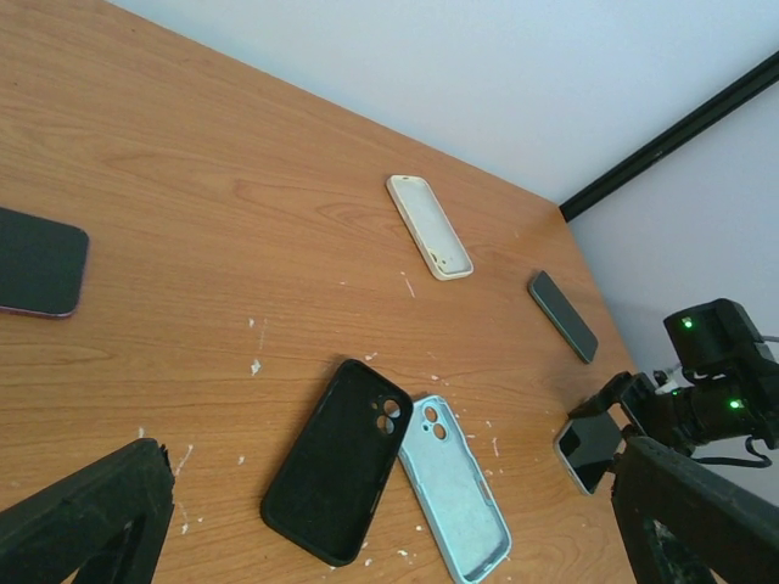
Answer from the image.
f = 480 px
Seen from the hand camera, aiming at the black phone case at [320, 501] calls for a shift down.
Along where the gripper points, the separation between its tips and the dark phone at [41, 250] is 21.4 centimetres.
The separation between the fingertips and the light blue case at [469, 528] measures 36.7 centimetres.
The axial distance from the jaws to the black phone case at [320, 501] is 17.2 centimetres.
Aligning the TCP with the black phone case at [320, 501] requires a shift to the left.
